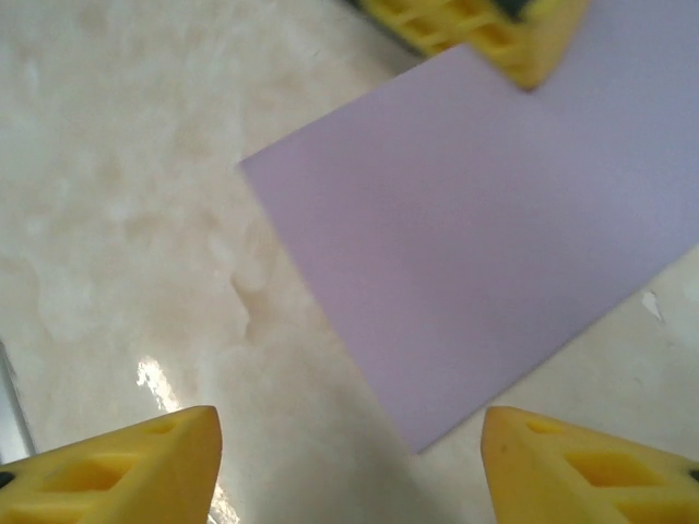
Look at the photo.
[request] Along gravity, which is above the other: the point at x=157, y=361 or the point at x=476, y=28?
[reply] The point at x=476, y=28.
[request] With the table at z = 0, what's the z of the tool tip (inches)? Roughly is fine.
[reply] 2in.
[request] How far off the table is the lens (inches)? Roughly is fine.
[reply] 6in.
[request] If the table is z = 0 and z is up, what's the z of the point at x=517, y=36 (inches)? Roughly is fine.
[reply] 3in.
